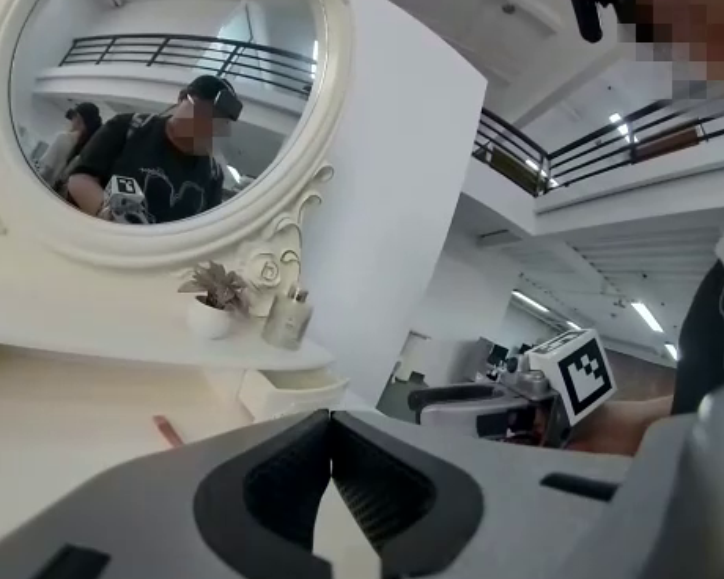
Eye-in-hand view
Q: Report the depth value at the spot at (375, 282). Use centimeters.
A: around 73.0cm
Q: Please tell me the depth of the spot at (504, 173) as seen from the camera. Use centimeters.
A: around 273.3cm
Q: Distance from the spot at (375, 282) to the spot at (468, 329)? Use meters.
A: around 3.621m
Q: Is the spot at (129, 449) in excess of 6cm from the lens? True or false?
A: true
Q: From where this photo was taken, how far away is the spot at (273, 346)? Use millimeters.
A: around 331mm
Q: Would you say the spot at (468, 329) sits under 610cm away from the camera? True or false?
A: true
